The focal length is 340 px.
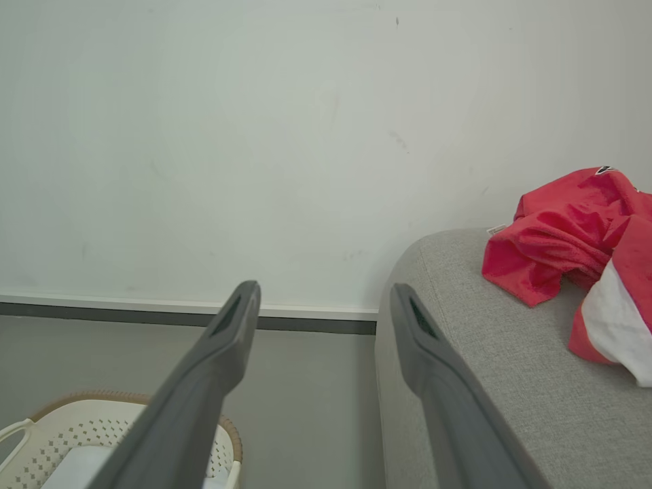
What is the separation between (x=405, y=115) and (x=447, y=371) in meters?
0.530

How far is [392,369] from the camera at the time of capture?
385 mm

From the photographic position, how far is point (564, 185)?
0.389 m

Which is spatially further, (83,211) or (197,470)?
(83,211)

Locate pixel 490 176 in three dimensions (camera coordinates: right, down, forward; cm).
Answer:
(28.2, -11.6, 57.0)

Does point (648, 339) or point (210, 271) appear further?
point (210, 271)

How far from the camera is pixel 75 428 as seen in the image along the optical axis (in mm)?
439

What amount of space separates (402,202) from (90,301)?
2.403 ft

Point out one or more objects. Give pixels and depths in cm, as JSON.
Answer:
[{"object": "clothing", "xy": [629, 272], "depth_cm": 22.5}, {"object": "seat", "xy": [506, 380], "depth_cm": 24.3}]

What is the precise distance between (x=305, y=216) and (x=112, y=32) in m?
0.410

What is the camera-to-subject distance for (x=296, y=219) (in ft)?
2.076

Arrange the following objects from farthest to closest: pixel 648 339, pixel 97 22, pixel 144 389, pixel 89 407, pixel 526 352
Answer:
pixel 144 389, pixel 97 22, pixel 89 407, pixel 526 352, pixel 648 339

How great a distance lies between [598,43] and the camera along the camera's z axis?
1.541ft

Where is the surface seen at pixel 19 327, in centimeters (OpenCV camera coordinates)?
(-74.1, 19.9, 75.9)

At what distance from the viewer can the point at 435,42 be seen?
489 mm

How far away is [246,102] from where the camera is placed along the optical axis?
1.788 feet

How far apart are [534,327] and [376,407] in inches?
15.68

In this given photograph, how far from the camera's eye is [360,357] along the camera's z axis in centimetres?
69.8
